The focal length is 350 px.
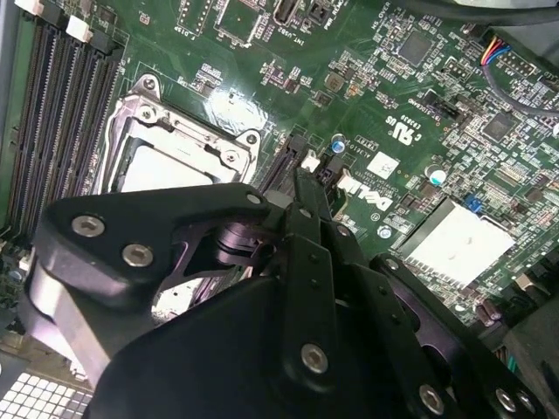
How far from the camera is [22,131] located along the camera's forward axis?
0.597 ft

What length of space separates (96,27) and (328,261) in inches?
5.79

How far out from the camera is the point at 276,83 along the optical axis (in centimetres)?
16.4

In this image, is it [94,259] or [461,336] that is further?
[461,336]

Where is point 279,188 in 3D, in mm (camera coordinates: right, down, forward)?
(1, -10, 190)

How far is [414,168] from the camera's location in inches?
7.14

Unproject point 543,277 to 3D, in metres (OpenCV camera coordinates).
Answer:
(0.157, 0.042, 0.202)

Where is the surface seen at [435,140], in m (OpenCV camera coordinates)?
(0.079, -0.034, 0.173)

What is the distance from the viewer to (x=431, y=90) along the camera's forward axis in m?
0.16

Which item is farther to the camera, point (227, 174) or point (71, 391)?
point (71, 391)

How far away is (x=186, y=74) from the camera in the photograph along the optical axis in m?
0.16

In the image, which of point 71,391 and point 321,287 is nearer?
point 321,287

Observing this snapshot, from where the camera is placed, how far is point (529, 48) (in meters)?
0.15

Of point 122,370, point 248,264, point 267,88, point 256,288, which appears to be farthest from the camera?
point 267,88

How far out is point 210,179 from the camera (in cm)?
18.4

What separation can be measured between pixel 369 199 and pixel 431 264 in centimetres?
5.5

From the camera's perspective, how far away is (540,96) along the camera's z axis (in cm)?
16.0

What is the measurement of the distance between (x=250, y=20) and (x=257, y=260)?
10.6 centimetres

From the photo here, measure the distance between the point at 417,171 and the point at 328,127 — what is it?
0.05 m

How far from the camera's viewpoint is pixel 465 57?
15.4 cm

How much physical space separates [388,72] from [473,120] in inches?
1.95

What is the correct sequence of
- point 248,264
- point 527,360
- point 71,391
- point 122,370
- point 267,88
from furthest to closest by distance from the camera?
point 71,391, point 527,360, point 267,88, point 248,264, point 122,370

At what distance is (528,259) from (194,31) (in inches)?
8.83
